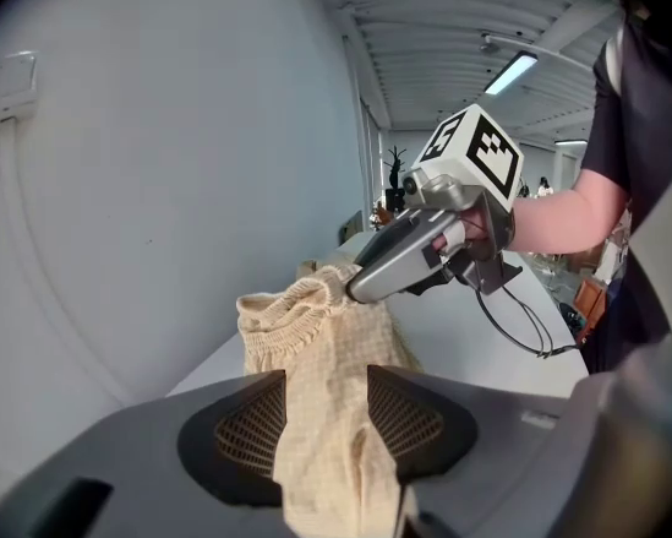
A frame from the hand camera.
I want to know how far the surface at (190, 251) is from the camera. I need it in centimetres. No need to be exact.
about 28 cm
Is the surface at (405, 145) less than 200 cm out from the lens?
no
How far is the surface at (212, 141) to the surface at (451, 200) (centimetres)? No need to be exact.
about 43 cm
